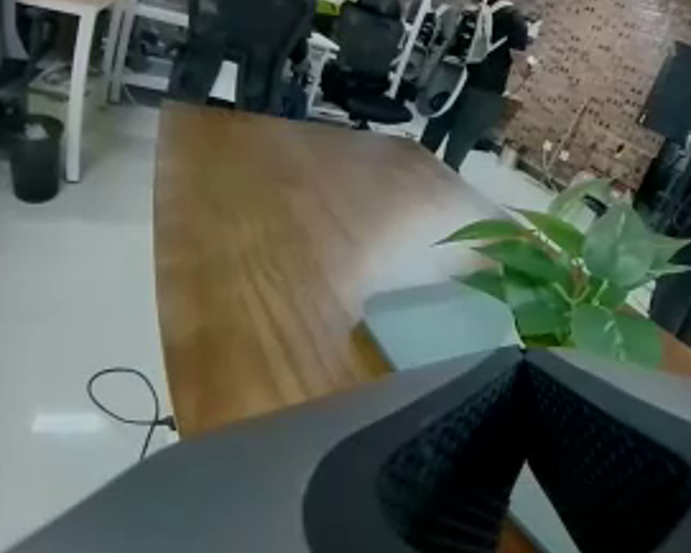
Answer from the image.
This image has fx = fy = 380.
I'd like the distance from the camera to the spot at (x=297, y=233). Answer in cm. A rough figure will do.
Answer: approximately 52 centimeters
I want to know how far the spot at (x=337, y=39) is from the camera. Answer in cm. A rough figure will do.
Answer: approximately 235 centimeters
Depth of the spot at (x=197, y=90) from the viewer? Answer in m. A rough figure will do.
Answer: approximately 1.61 meters
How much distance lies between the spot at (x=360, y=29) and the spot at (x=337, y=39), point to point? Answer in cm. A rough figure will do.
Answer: approximately 18 centimeters
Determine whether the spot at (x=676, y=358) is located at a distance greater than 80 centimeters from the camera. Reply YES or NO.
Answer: NO
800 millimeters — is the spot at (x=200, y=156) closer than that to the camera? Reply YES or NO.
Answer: YES
